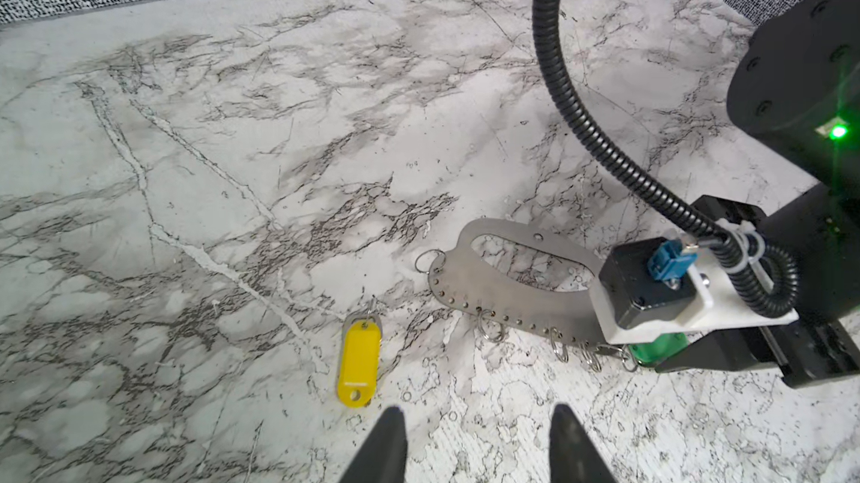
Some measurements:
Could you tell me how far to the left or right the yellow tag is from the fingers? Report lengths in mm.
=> Left by 70 millimetres
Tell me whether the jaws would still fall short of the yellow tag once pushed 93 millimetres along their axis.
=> Yes
